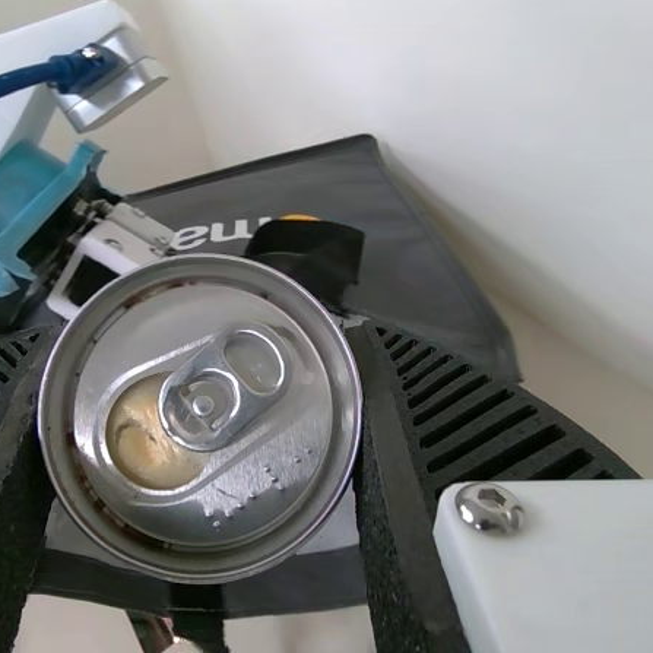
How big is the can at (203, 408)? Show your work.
True size ≈ 5.4 cm
Opposite edges: (127, 563), (273, 270)
Size in the image = sqrt((273 - 127)^2 + (563 - 270)^2) = 327 px
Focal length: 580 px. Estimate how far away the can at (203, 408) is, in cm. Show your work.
Distance from the camera = focal length * true size / size in the image = 580 * 5.4 / 327 = 9.6 cm
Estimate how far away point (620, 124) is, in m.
0.361
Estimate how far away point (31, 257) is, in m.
0.223
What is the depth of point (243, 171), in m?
0.549
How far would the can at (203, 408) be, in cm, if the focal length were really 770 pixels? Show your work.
Distance from the camera = focal length * true size / size in the image = 770 * 5.4 / 327 = 12.7 cm
